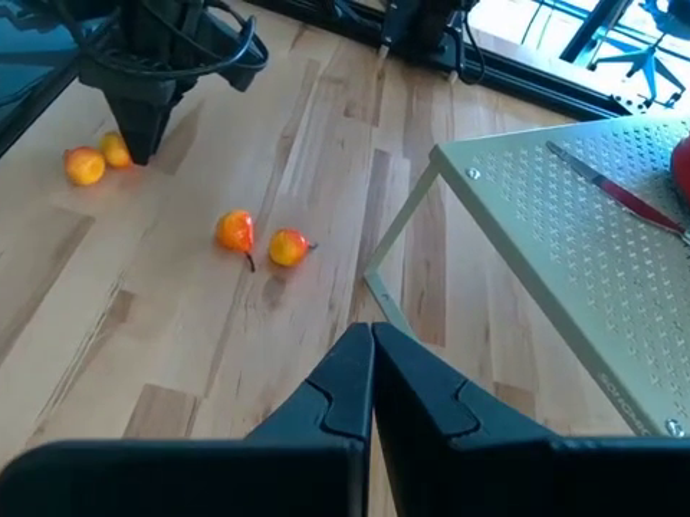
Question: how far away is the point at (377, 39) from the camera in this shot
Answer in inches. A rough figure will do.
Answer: About 26 in from the camera.

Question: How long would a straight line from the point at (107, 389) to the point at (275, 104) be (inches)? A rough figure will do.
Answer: About 14 in apart.

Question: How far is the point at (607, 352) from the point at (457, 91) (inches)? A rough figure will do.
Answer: 20 in or so.

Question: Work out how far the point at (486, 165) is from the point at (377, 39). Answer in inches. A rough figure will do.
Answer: approx 17 in

